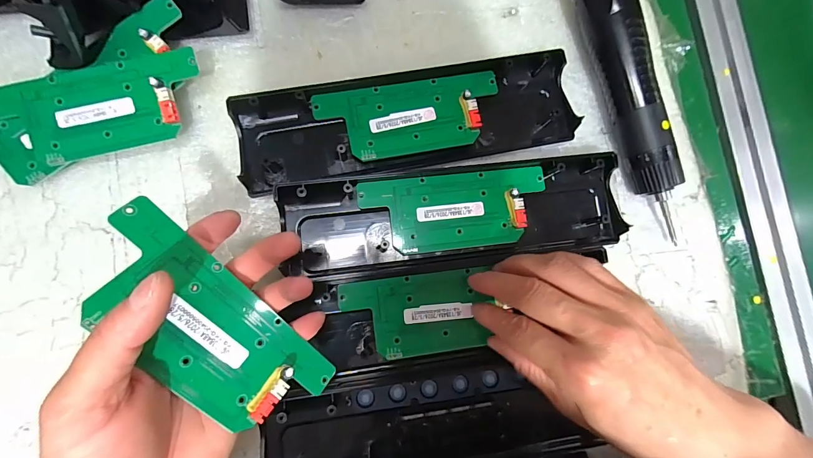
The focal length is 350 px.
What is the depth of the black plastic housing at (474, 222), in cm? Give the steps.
Opposite edges: (281, 229), (610, 191)
Actual size: about 24.1 cm
Apparent size = sqrt((610 - 281)^2 + (229 - 191)^2) = 331 px
Depth = focal length * actual size / apparent size = 350 * 24.1 / 331 = 25.5 cm
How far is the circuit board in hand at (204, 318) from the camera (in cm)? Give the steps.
Opposite edges: (111, 213), (318, 395)
Actual size: about 13.5 cm
Apparent size = sqrt((318 - 111)^2 + (395 - 213)^2) = 276 px
Depth = focal length * actual size / apparent size = 350 * 13.5 / 276 = 17.1 cm
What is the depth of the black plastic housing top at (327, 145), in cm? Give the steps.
Opposite edges: (238, 147), (564, 91)
Actual size: about 24.5 cm
Apparent size = sqrt((564 - 238)^2 + (147 - 91)^2) = 331 px
Depth = focal length * actual size / apparent size = 350 * 24.5 / 331 = 25.9 cm
